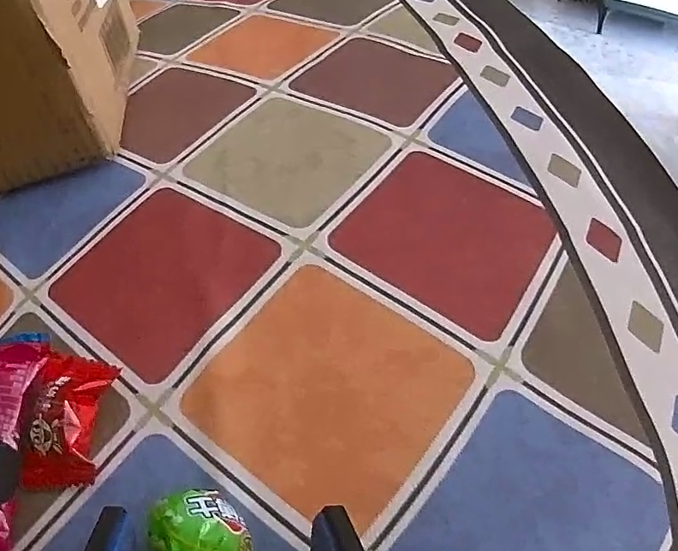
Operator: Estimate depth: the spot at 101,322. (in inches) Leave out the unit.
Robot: 6.6
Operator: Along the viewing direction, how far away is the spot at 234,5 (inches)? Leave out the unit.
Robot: 12.8
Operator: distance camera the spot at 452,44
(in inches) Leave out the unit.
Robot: 10.9
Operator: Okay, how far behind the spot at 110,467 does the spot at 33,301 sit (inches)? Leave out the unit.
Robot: 1.6
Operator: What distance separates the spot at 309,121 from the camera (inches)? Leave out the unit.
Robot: 9.0
